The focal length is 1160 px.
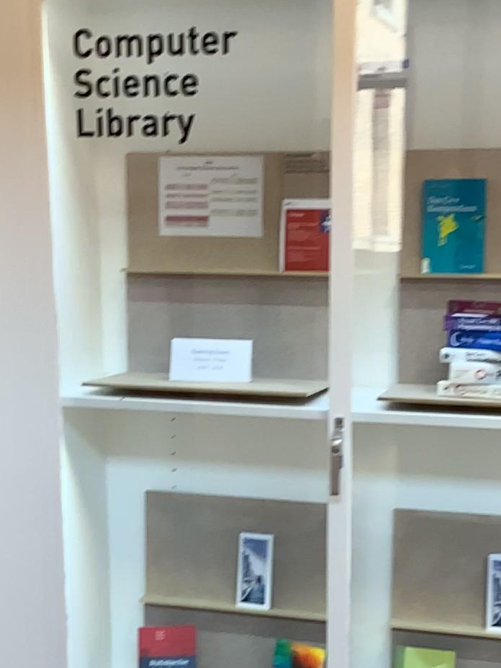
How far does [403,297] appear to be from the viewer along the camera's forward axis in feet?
9.92

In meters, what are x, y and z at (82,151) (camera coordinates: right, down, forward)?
(-0.45, -0.49, 3.18)

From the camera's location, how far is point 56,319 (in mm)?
2972

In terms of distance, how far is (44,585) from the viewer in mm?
3013

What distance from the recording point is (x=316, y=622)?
317cm

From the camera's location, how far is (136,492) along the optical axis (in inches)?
130

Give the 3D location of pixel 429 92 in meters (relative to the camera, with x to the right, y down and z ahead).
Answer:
(0.46, -0.61, 2.97)

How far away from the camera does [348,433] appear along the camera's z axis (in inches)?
122

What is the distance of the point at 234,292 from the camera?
3150 mm

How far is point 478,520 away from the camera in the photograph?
3.05 m

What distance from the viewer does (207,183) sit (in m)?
3.15
